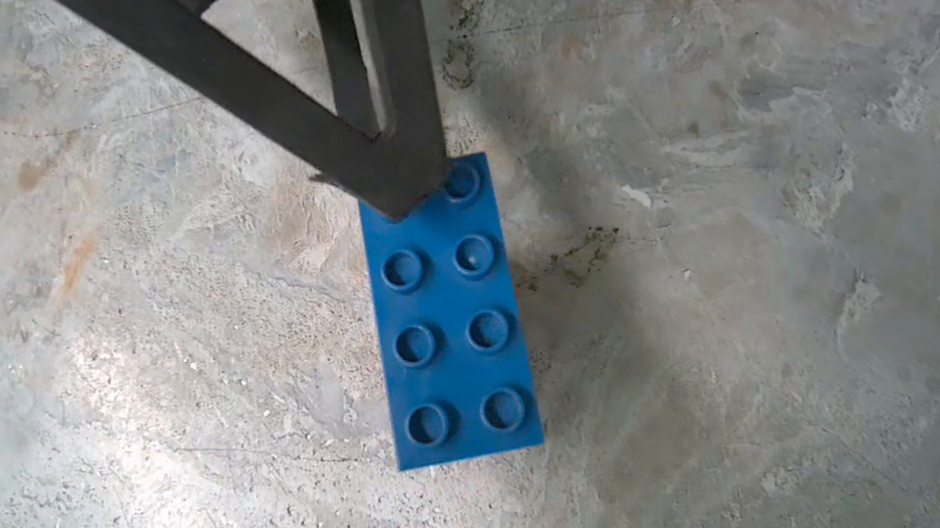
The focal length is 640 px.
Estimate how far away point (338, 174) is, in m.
0.131
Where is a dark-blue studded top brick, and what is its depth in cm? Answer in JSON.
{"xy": [445, 300], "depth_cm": 14.8}
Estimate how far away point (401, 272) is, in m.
0.149
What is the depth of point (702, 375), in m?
0.212
